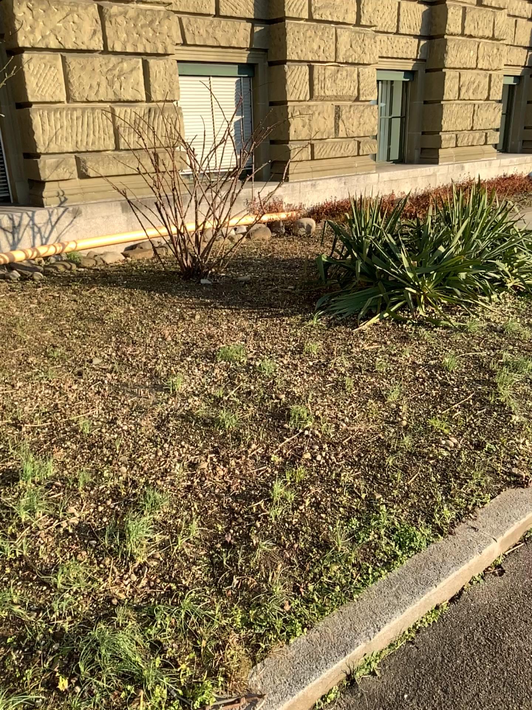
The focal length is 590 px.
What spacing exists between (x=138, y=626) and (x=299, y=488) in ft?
2.95

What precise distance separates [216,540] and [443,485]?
99cm

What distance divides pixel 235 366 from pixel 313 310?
1.16m

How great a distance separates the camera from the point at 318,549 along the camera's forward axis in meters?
2.09

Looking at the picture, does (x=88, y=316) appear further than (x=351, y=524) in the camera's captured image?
Yes

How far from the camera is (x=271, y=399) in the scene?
3203 mm

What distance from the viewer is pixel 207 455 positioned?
2691mm

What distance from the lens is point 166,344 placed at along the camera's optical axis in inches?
155

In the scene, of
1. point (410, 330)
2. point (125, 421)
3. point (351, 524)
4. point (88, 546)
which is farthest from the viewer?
point (410, 330)

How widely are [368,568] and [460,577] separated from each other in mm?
323

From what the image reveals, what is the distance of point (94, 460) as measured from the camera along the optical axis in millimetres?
2600

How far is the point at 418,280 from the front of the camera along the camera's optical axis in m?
4.55

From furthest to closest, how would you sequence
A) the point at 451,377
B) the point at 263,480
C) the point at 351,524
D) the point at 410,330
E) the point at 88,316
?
the point at 88,316
the point at 410,330
the point at 451,377
the point at 263,480
the point at 351,524

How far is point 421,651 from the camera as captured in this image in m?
1.81

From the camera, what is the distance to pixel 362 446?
9.05 feet

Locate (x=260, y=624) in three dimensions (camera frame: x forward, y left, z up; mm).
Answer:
(1786, 13, -838)

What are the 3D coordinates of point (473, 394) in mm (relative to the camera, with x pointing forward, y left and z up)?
(3213, -1139, -254)

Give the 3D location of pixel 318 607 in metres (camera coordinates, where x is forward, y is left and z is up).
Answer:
(1.86, -0.17, -0.82)

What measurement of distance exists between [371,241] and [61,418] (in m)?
2.90

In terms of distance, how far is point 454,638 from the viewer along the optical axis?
6.12ft

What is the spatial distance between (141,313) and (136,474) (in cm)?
218

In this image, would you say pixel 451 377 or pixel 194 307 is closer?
pixel 451 377
